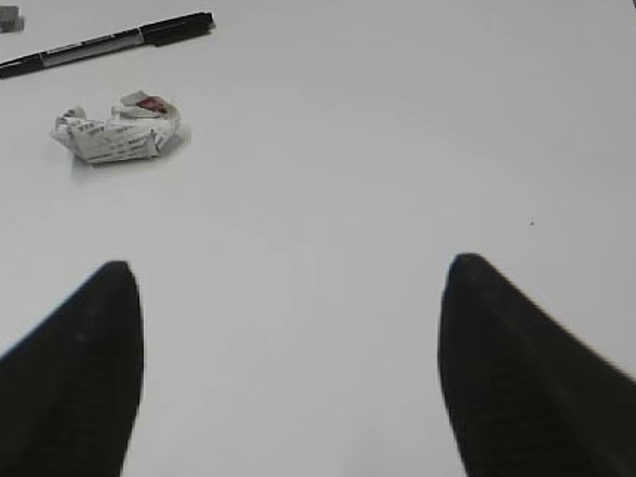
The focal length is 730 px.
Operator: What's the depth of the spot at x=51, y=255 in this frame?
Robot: It's about 0.373 meters away.
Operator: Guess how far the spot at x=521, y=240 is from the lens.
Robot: About 0.406 meters from the camera.
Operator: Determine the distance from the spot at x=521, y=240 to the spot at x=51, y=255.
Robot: approx 0.250 meters
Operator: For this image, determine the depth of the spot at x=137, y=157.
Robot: The camera is 0.409 meters from the spot at x=137, y=157.
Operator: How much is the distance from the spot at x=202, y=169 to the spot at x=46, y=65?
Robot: 0.124 meters
